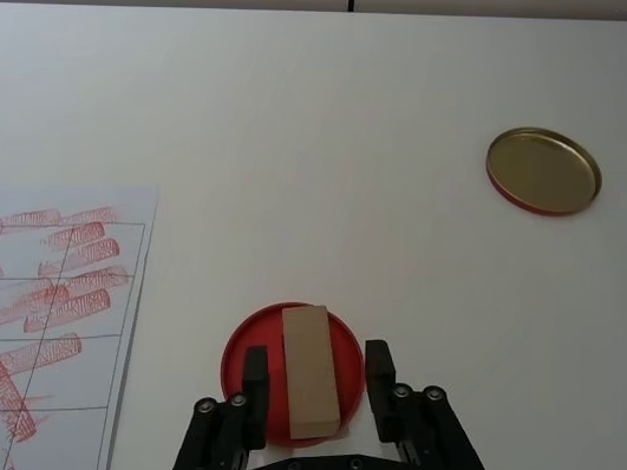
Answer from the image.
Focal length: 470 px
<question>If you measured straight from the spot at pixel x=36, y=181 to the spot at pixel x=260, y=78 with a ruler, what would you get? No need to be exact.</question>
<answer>16 cm</answer>
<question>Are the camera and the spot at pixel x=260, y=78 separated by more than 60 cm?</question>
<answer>no</answer>
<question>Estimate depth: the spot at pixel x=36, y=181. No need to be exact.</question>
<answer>27 cm</answer>
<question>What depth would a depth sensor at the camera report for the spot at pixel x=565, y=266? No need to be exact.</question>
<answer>26 cm</answer>
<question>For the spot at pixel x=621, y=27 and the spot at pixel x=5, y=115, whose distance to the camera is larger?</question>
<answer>the spot at pixel x=621, y=27</answer>
